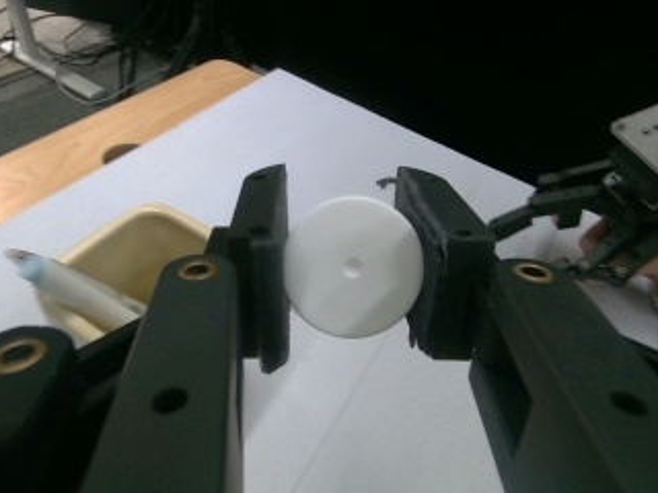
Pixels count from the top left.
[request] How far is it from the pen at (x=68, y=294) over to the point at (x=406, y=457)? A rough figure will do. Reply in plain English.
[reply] It comes to 0.22 meters.
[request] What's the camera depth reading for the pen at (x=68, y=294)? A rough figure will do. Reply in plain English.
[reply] I'd say 0.18 meters.
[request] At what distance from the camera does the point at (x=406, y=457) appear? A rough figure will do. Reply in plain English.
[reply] 0.28 meters or so.
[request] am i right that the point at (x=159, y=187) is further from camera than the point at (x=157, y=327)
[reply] yes
